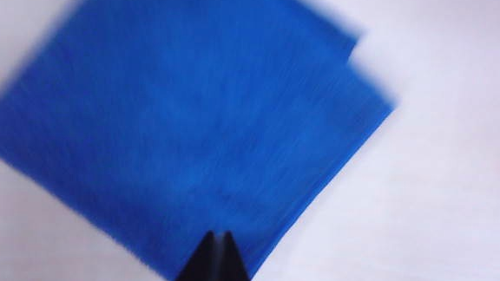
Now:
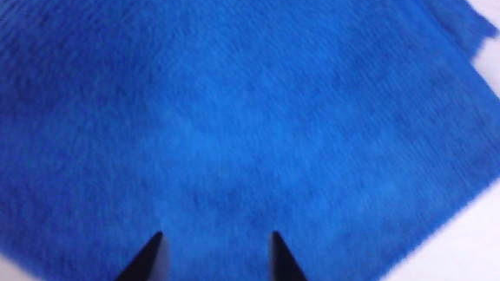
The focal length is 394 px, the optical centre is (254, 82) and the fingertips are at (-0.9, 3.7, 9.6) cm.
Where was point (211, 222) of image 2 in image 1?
[190, 162]
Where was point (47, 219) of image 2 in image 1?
[79, 165]
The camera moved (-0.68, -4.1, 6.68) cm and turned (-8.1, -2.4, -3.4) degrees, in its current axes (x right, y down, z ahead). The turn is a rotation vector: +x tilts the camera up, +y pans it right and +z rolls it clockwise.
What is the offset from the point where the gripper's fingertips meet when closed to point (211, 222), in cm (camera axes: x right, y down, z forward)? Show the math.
Match in image 1: (190, 162)
Lens distortion: small
Corrected for the turn = (190, 162) rotated by (8.1, 2.4, 3.4) degrees = (205, 102)
Disparity in y = 102 − 222 = -120 px
Pixels from centre = 102 − 82 = 20 px
Depth = (focal length × move down − pixels from centre × move ahead) / disparity = (394 × (-4.1) − 20 × 6.68) / (-120) = (-1615.4 − 133.6) / (-120) = -1749 / (-120) = 14.6 cm
Right of the camera = (x − centre x) × depth / focal length = (211 − 254) × 14.6 / 394 = -1.6 cm
Down from the camera = (y − centre y) × depth / focal length = (222 − 82) × 14.6 / 394 = 5.2 cm
From the fingertips = (right, down, depth) − fingertips = (-1.6, 5.2, 14.6) − (-0.9, 3.7, 9.6) = (-0.7, 1.5, 5.0) cm
Between the fingers? no
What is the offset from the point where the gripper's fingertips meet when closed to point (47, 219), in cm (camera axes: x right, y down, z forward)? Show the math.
Match in image 1: (79, 165)
Lens distortion: small
Corrected for the turn = (79, 165) rotated by (8.1, 2.4, 3.4) degrees = (98, 98)
Disparity in y = 98 − 219 = -121 px
Pixels from centre = 98 − 82 = 16 px
Depth = (focal length × move down − pixels from centre × move ahead) / disparity = (394 × (-4.1) − 16 × 6.68) / (-121) = (-1615.4 − 106.88) / (-121) = -1722.28 / (-121) = 14.2 cm
Right of the camera = (x − centre x) × depth / focal length = (47 − 254) × 14.2 / 394 = -7.5 cm
Down from the camera = (y − centre y) × depth / focal length = (219 − 82) × 14.2 / 394 = 4.9 cm
From the fingertips = (right, down, depth) − fingertips = (-7.5, 4.9, 14.2) − (-0.9, 3.7, 9.6) = (-6.6, 1.2, 4.6) cm
Between the fingers? no
